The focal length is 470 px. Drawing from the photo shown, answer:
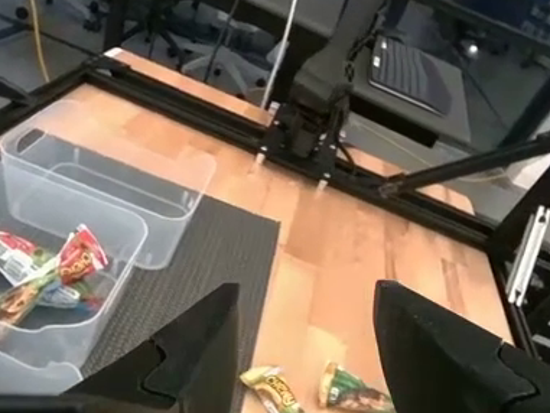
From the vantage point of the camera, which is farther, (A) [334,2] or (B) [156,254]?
(A) [334,2]

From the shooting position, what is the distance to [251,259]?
56.3 cm

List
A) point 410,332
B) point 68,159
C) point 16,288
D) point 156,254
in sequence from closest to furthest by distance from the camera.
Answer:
point 410,332 < point 16,288 < point 156,254 < point 68,159

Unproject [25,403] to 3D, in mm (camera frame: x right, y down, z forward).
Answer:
(-19, 15, 34)

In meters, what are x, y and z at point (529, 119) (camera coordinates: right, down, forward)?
(1.898, -0.652, 3.589)

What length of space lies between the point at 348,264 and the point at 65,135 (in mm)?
416

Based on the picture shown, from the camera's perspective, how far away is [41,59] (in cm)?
252.1

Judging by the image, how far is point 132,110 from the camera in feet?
2.413

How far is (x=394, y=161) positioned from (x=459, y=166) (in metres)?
0.352

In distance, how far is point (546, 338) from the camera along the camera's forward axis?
838 mm

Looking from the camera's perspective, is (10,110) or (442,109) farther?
(442,109)

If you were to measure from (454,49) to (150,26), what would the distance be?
2.224 m

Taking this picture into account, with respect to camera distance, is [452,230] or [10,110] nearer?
[10,110]

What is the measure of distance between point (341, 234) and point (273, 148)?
18.5cm

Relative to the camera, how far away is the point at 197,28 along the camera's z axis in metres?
3.218

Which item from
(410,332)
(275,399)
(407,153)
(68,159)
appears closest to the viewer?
(410,332)

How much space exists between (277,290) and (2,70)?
7.835 feet

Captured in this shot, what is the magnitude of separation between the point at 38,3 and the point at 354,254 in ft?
10.742

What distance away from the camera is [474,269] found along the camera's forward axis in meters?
0.738

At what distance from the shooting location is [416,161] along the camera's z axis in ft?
3.698

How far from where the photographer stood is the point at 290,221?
65.3 cm

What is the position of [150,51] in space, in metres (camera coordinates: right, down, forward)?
(-0.786, -0.978, 2.931)

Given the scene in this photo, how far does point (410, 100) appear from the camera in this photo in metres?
1.028
